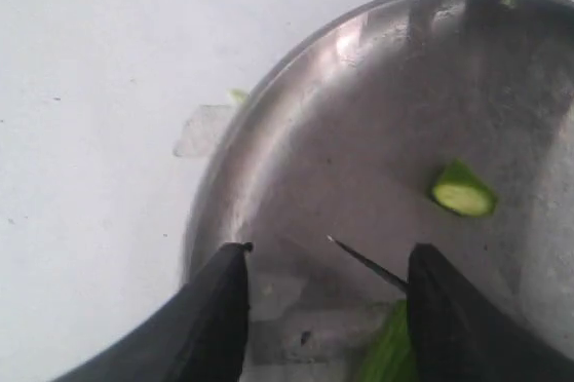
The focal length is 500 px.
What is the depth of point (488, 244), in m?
0.204
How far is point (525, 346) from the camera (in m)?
0.076
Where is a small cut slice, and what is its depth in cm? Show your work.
Position in the image: (462, 192)
Edge pixels: (438, 174), (491, 213)
Size in pixels = √((491 - 438)² + (213 - 174)²) = 66 px
Actual size ≈ 2.4 cm
Depth = focal length × actual size / size in pixels = 500 × 2.4 / 66 = 18.2 cm
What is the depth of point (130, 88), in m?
0.188
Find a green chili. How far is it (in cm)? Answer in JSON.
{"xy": [390, 374], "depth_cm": 16.7}
